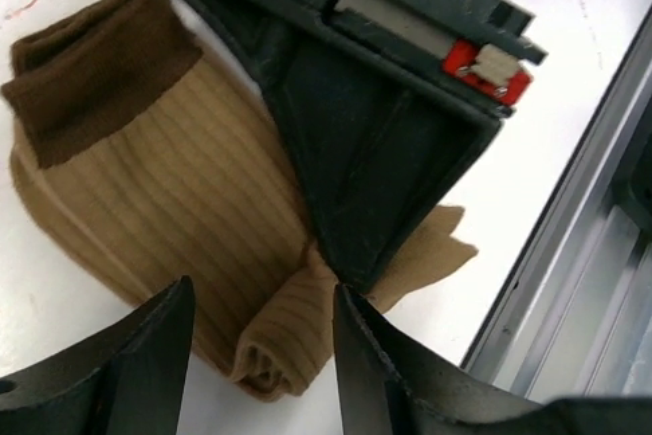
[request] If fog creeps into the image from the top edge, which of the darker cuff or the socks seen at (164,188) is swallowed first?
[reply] the darker cuff
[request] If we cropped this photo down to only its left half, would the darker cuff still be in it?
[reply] yes
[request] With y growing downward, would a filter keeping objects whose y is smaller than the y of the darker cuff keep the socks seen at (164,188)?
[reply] no
